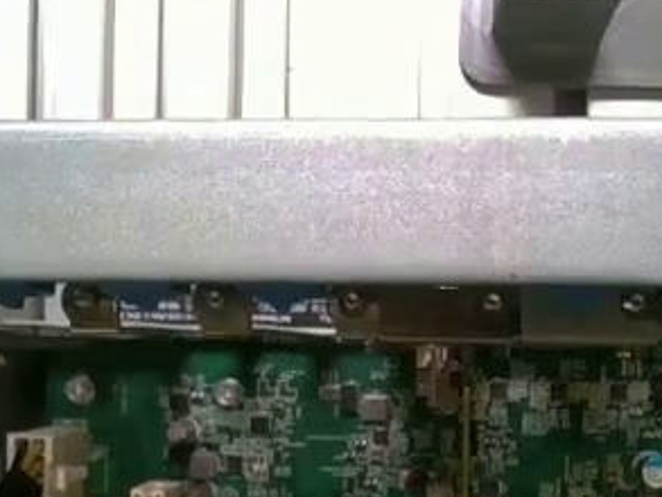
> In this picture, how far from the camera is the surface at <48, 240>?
3.7 in or so.
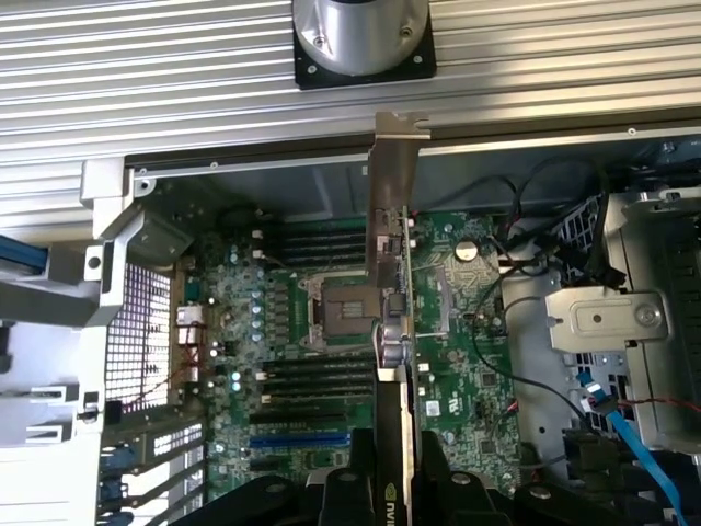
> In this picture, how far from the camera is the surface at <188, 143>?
19.1 in or so.
